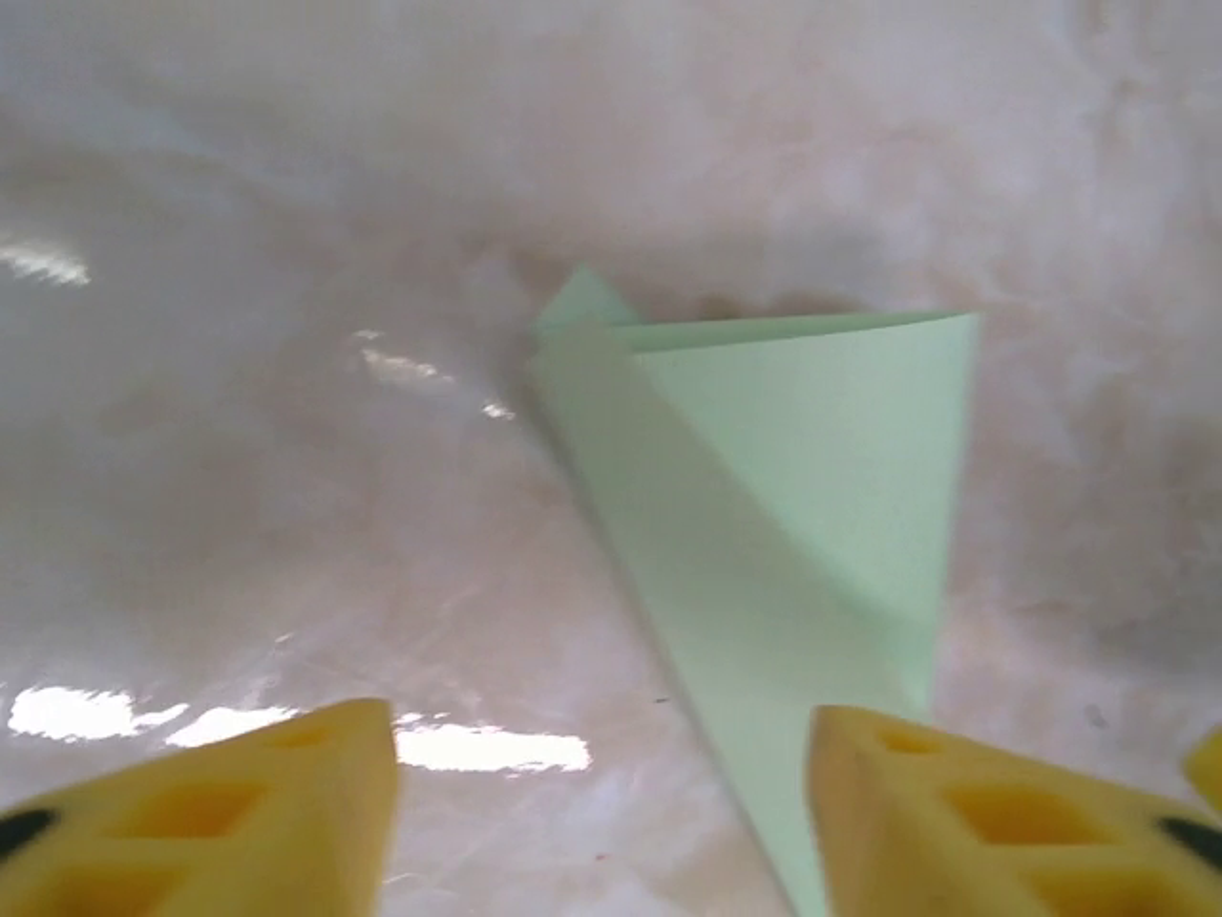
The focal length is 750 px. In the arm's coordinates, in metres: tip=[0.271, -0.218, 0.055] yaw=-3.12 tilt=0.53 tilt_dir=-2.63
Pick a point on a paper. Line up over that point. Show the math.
Paper: at (766, 463)
Going straight down, the gripper lands at: (488, 611)
Error right in the image ≈ 0.057 m
Error up in the image ≈ 0.022 m
Image right, in the arm's axes = (cos(yaw), sin(yaw)) = (cos(-3.12), sin(-3.12)) = (-1.000, -0.022)
Image up, in the arm's axes = (-sin(yaw), cos(yaw)) = (0.022, -1.000)
Move = error right × image right + error up × image up = 0.057 × (-1.000, -0.022) + 0.022 × (0.022, -1.000) = (-0.057, -0.023) m
Target = tip + move = (0.271, -0.218) + (-0.057, -0.023) = (0.214, -0.241) m
Distance to move = √((-0.057)² + (-0.023)²) = 0.061 m
Lined up before moving (within 0.02 m)? 0.061 ≥ 0.02, so no
